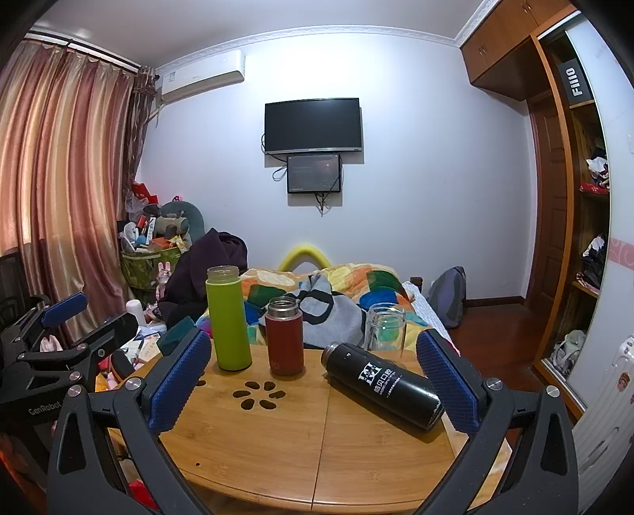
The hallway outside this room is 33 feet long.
Give me the depth of the thing @ <176, 331>. Report lengths in millimetres. Number only.
397

how wide the red cup @ <284, 337> is (millimetres)? Number only.
60

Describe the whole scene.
A light-wood table with several drink containers on it stands in front of a bed with colourful bedding and clothes. Behind it, a white wall holds a dark screen and an air conditioner, with striped curtains to the left and open wooden shelving to the right. Black gripper jaws with blue pads reach in from the bottom of the view.

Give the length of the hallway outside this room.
33 feet

Which is at a greater distance from the camera, the round wooden table @ <301, 448> or the black cup @ <382, 386>?
black cup

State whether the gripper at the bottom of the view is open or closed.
The gripper is open, with its blue-padded jaws spread apart.

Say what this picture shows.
It shows a cluttered bedroom seen past a gripper, with bottles and a clear glass container on a wooden table in the foreground.

